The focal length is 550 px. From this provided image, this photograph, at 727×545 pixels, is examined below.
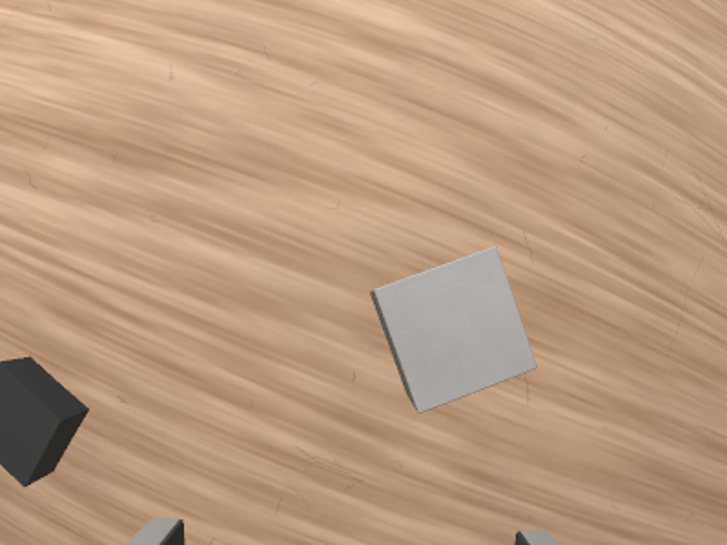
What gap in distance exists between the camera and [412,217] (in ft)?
0.761

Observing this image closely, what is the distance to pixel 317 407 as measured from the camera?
0.226 meters

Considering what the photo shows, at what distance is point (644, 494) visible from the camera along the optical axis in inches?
8.88

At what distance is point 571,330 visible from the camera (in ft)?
0.755

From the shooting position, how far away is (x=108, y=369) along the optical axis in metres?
0.225

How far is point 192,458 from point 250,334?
0.062m

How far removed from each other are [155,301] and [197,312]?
0.020 metres

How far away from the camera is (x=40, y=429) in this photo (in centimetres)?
19.6

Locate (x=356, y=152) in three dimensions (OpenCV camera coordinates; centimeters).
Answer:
(-0.3, -5.2, 23.3)

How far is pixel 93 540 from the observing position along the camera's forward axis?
0.220 m

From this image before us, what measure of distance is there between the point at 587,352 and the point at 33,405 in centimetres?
24.2

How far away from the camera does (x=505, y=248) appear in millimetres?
232

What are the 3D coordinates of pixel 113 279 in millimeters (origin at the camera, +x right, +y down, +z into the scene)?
(-111, 1, 228)
